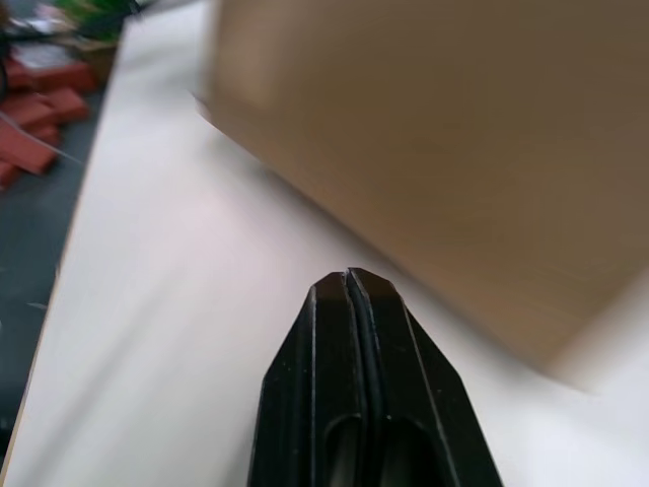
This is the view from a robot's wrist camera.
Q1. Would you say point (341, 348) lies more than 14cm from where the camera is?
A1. no

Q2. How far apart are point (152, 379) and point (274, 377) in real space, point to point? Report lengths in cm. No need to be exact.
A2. 10

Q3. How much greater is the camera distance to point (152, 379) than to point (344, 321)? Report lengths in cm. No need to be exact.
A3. 7

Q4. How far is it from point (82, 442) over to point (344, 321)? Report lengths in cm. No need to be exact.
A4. 11

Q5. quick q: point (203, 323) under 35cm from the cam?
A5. yes

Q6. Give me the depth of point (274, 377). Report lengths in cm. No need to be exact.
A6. 6

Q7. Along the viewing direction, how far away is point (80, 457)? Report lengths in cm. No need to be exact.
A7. 12

